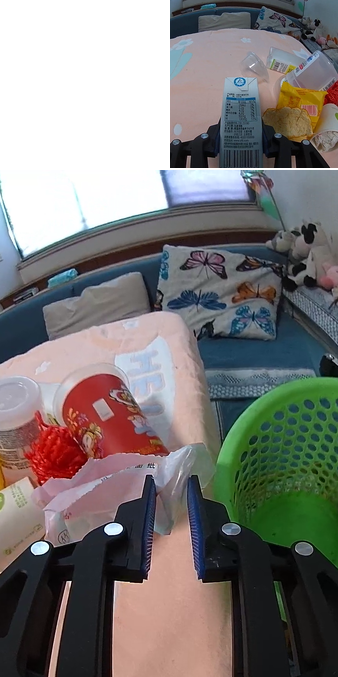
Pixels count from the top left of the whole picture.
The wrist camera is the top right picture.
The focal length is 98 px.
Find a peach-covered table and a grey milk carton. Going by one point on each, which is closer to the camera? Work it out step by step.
Peach-covered table: pixel (177, 96), depth ~ 17.7 cm
Grey milk carton: pixel (241, 120), depth ~ 9.0 cm
Comparison: 9.0 < 17.7
Closer to the camera: grey milk carton
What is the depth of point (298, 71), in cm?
15.5
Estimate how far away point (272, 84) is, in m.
0.21
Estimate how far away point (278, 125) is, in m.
0.14
